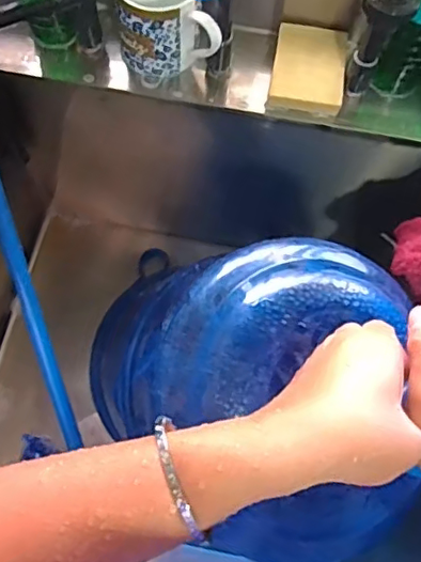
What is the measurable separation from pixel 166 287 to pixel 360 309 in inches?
7.59

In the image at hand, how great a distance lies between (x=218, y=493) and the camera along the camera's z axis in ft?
0.932

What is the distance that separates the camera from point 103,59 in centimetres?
68.7

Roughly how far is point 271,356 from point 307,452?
0.159m

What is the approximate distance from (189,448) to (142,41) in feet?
1.530

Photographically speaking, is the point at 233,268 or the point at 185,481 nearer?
the point at 185,481

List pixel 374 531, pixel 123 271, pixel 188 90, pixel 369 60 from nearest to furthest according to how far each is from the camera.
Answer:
pixel 374 531
pixel 369 60
pixel 188 90
pixel 123 271

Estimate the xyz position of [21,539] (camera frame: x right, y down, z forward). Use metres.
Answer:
(-0.083, 0.113, 0.275)

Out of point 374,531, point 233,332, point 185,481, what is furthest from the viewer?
point 374,531

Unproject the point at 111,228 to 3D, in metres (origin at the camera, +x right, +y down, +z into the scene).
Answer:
(-0.171, -0.092, 1.036)

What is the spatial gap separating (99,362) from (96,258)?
1.142ft

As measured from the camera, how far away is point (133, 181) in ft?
3.279

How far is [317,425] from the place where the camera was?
0.953 ft

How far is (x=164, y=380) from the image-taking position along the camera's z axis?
1.510ft

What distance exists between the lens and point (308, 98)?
632 millimetres

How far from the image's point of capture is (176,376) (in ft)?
1.495

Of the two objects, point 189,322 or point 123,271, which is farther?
point 123,271

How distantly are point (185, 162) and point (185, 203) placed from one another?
0.246 ft

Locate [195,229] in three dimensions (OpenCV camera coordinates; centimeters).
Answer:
(-2.7, -8.9, 102.4)

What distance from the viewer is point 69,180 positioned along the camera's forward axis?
967 millimetres

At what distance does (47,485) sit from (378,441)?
6.12 inches

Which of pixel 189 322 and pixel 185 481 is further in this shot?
pixel 189 322

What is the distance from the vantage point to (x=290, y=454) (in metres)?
0.286
